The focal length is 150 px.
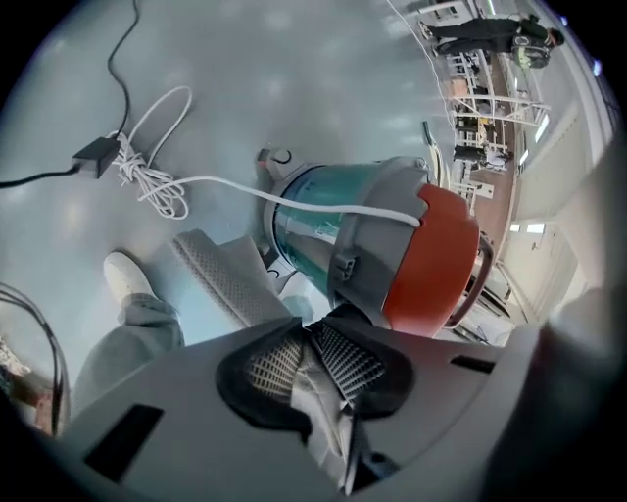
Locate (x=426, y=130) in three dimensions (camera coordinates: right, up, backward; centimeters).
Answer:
(94.5, 99.9, -85.4)

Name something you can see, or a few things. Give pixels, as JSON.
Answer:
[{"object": "dust bag", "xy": [318, 392]}]

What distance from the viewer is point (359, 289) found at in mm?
161

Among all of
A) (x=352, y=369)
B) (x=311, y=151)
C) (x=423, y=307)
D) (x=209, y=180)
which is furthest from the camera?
(x=311, y=151)

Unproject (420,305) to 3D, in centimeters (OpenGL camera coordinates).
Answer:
(10.1, -5.2, -11.7)

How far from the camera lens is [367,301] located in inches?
6.01

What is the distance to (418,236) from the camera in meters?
0.12

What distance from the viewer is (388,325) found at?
0.461ft

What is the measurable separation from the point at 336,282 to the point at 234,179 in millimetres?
348

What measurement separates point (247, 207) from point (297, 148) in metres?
0.23

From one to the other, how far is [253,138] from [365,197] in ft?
1.18

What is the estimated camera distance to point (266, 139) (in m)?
0.34

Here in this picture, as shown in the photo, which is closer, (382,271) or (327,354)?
(327,354)

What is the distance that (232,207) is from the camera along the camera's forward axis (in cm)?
34.5

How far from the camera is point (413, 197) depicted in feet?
0.44

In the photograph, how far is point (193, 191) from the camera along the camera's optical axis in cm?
28.2

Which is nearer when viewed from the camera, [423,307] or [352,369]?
[352,369]

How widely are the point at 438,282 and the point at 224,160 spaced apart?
45.3cm
